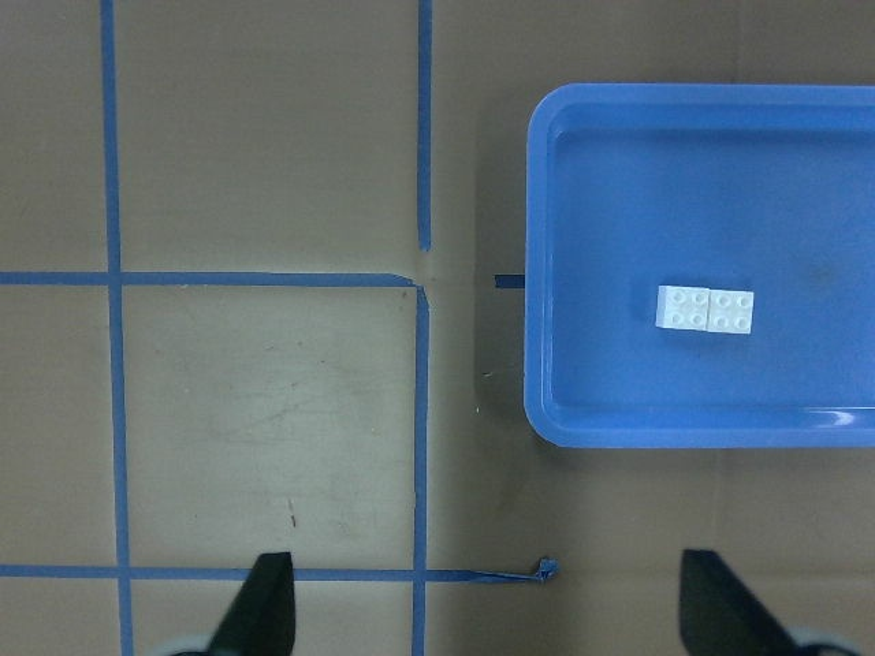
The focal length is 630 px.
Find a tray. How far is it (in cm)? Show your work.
Pixel: (688, 185)
Opposite edges: (700, 85), (700, 446)
Apparent size = 446 - 85 = 361 px
Real size ≈ 26.4 cm
Depth = focal length * real size / apparent size = 630 * 26.4 / 361 = 46.1 cm
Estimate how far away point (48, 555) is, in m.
0.516
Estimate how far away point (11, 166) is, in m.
0.488
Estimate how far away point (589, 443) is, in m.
0.476
